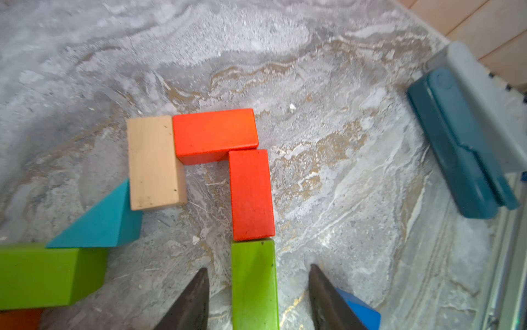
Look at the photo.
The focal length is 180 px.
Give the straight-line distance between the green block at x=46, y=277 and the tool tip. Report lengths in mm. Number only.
117
